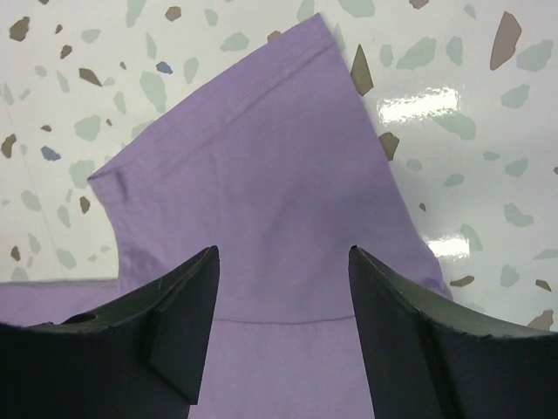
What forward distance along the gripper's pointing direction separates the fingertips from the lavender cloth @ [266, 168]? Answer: ~3.1 inches
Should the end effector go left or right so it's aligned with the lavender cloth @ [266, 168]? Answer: left
